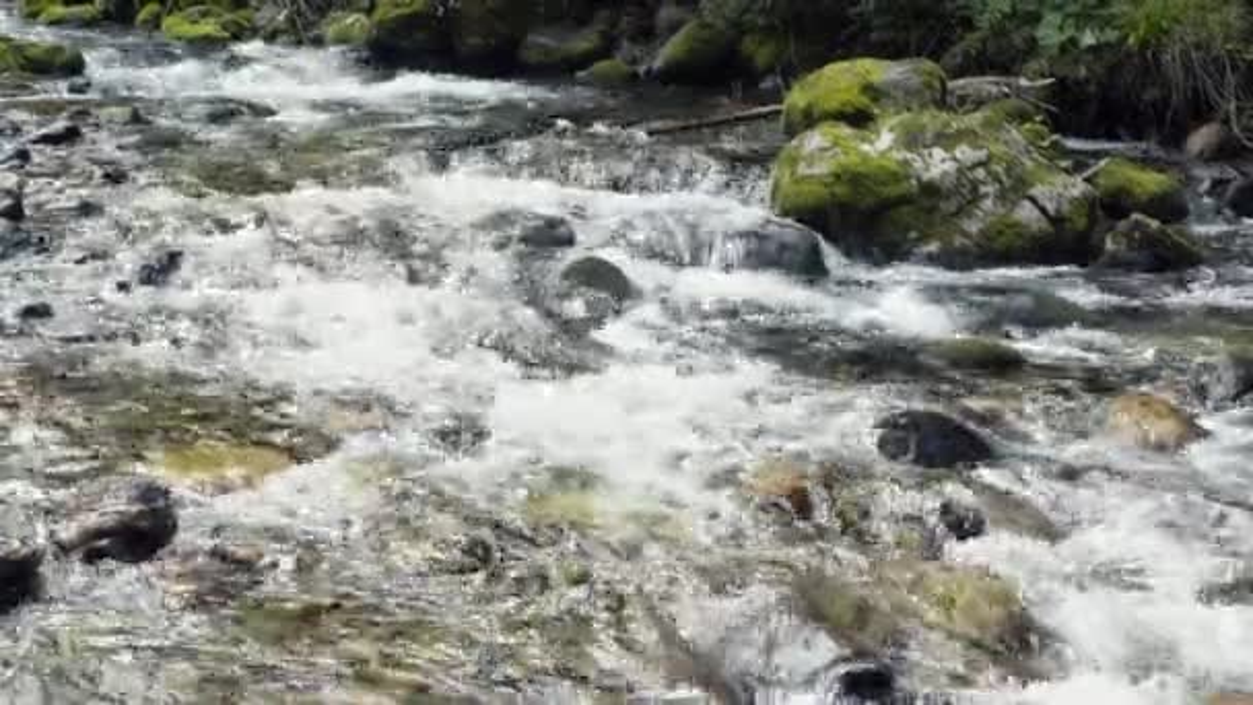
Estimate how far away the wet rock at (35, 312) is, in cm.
797.7
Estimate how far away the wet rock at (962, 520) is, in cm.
564.8
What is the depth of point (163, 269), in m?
8.87
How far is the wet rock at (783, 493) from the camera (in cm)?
599.2
